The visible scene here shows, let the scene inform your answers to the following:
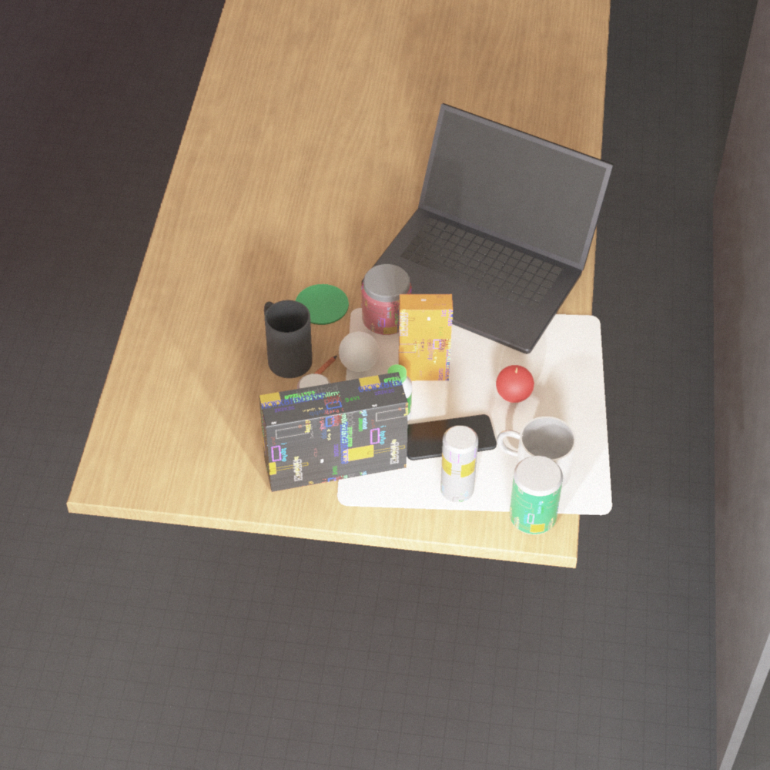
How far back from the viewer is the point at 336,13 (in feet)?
10.664

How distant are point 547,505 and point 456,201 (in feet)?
2.288

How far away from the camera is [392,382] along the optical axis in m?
2.399

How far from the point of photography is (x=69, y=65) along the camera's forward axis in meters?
4.120

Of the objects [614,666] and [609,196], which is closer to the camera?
[614,666]

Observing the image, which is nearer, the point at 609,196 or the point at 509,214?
the point at 509,214

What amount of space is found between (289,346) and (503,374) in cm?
35.1

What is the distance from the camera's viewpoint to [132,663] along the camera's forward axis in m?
2.986

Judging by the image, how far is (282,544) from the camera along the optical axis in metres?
3.161

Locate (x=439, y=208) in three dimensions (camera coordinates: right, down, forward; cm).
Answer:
(9.8, -31.8, 284.5)

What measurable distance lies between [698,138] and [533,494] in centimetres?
187.5

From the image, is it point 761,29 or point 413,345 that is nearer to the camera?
point 413,345

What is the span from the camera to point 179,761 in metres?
2.857

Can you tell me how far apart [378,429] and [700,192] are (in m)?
1.700

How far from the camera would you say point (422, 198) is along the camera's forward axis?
2853 mm

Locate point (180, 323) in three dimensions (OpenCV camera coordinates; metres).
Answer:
(-0.349, -0.106, 2.699)

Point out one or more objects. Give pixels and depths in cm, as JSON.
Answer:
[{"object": "phone", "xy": [433, 433], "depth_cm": 253.5}, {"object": "ball", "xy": [359, 351], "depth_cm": 257.9}]

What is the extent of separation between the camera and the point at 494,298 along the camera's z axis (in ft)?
8.924
